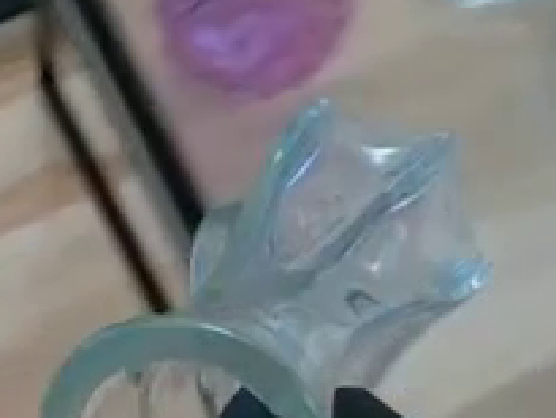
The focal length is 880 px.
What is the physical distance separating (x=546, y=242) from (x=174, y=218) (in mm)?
136

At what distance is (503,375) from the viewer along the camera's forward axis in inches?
11.85

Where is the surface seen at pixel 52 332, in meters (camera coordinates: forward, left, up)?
(0.414, 0.108, -0.059)

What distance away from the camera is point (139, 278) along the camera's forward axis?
1.399ft

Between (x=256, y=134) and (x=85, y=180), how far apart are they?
0.16 meters

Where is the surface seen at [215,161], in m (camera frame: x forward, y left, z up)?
(0.291, 0.021, 0.015)

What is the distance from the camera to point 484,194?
310 millimetres

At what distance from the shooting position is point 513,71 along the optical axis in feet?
1.04

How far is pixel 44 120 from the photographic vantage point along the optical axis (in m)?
0.43

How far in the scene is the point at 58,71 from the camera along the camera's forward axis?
433 mm

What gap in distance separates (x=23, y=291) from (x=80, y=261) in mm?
31

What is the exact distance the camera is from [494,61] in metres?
0.32

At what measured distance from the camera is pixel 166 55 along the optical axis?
0.26m

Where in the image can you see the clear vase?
[302,297]
